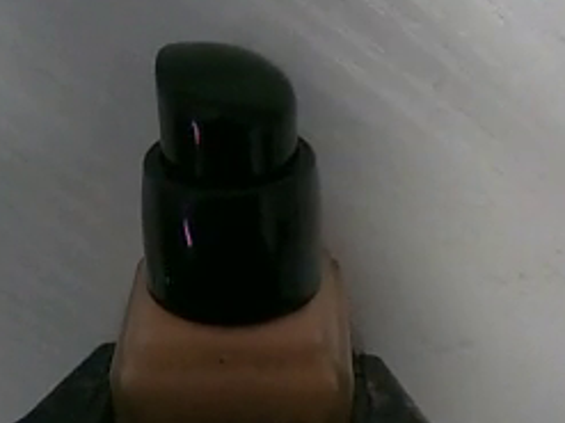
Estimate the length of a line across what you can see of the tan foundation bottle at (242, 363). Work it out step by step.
Physical size ≈ 3.0 cm
Edges: (115, 363), (351, 363)
Apparent size = 351 - 115 = 236 px
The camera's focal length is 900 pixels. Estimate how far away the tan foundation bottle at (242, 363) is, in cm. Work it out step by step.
Distance from the camera = focal length × physical size / apparent size = 900 × 3.0 / 236 = 11.4 cm
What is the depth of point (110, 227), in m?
0.140
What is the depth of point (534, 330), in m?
0.151
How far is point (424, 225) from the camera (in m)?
0.141
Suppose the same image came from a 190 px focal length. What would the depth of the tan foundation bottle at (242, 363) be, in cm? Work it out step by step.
Distance from the camera = focal length × physical size / apparent size = 190 × 3.0 / 236 = 2.4 cm
